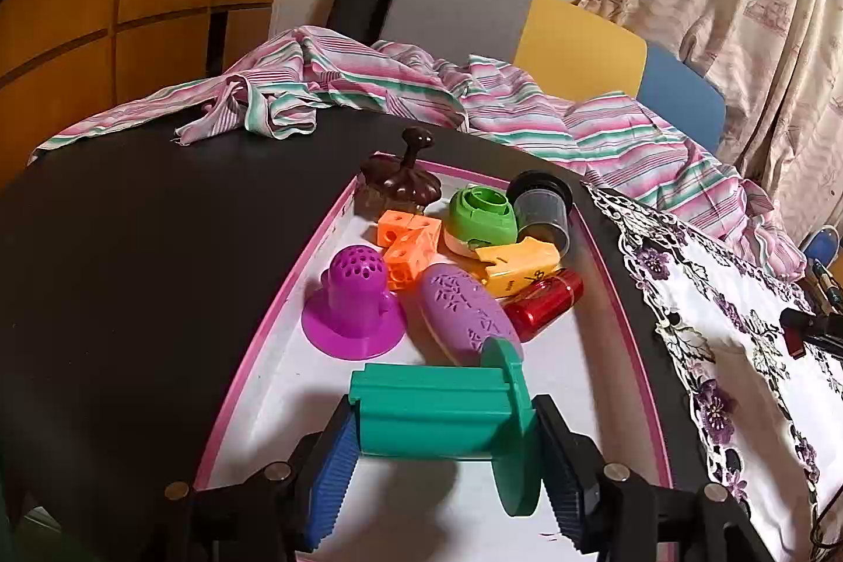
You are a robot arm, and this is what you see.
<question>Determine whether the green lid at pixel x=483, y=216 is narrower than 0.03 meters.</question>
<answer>no</answer>
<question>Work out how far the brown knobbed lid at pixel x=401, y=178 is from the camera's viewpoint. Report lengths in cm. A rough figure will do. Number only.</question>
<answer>24</answer>
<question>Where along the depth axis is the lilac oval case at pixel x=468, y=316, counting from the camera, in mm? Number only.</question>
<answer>176</answer>
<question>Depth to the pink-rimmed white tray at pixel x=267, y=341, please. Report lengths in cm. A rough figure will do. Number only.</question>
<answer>14</answer>
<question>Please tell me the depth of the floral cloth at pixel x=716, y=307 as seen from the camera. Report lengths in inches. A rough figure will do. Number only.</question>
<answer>13</answer>
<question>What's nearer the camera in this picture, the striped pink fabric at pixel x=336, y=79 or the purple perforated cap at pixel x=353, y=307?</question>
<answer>purple perforated cap</answer>
